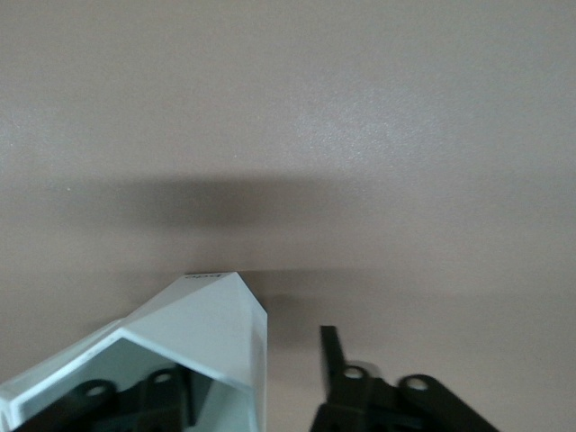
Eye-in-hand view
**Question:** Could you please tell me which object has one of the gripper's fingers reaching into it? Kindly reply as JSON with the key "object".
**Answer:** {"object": "white hollow object with an open side"}

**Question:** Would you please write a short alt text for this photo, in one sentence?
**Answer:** A robot gripper's black fingers and a white hollow object against a plain greyish-beige surface.

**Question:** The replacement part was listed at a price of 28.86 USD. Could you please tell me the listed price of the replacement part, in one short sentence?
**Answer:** The replacement part was listed at 28.86 USD.

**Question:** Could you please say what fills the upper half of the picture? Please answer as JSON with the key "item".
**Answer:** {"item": "plain greyish-beige surface"}

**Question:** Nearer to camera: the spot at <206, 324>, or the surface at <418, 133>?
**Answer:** spot at <206, 324>

